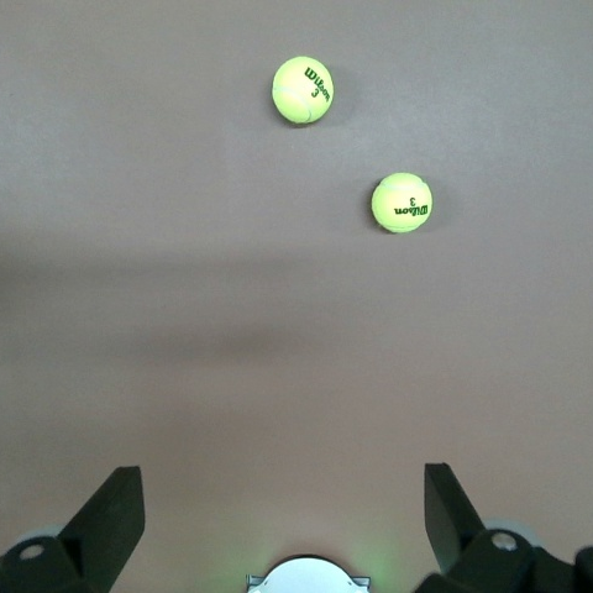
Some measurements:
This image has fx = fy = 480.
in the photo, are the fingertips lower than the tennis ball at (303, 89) Yes.
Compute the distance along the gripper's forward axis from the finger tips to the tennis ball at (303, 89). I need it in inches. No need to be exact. 15 in from the fingertips.
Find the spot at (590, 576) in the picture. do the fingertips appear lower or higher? The fingertips are higher in the picture.
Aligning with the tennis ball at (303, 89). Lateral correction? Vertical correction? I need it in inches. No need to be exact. I'd say 0 in to the right and 9 in up.
